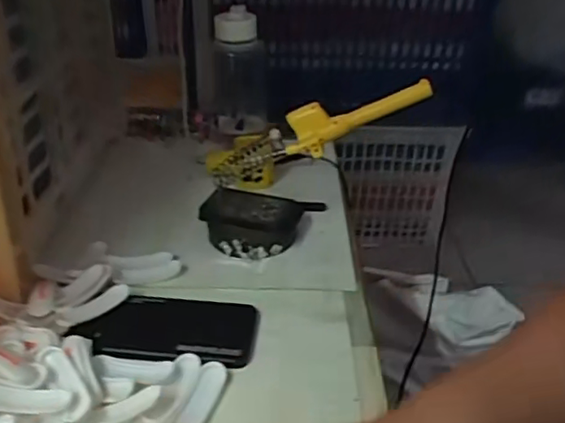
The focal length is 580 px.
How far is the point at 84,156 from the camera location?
2.275 ft

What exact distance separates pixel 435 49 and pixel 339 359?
41.83 inches

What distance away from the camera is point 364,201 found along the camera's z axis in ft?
5.373

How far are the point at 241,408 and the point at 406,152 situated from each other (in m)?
1.179

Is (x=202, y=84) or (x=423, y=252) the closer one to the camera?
(x=202, y=84)

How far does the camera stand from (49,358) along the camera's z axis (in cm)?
43.6

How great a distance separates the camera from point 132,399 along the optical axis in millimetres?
428

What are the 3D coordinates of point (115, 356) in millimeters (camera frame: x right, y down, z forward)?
(-138, 121, 471)

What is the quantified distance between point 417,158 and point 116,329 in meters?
1.203

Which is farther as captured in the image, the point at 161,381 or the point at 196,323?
the point at 196,323

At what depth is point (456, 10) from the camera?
4.549 feet

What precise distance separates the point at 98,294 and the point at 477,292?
554mm

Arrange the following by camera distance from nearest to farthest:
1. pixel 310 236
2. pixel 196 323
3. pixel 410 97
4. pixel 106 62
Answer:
pixel 196 323 < pixel 410 97 < pixel 310 236 < pixel 106 62

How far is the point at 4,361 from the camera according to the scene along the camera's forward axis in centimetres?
41.9

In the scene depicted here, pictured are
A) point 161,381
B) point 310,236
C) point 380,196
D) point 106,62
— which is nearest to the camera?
point 161,381

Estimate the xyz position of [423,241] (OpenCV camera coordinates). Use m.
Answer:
(0.424, 0.091, 1.744)

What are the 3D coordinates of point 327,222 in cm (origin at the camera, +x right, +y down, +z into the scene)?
(5.2, 1.3, 67.6)

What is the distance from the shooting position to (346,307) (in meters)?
0.543

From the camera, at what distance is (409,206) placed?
1.688m

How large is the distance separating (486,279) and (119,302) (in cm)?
178.0

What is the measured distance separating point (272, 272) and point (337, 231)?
0.117m

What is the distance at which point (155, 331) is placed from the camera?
0.494 meters

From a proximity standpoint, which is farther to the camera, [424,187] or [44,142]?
[424,187]
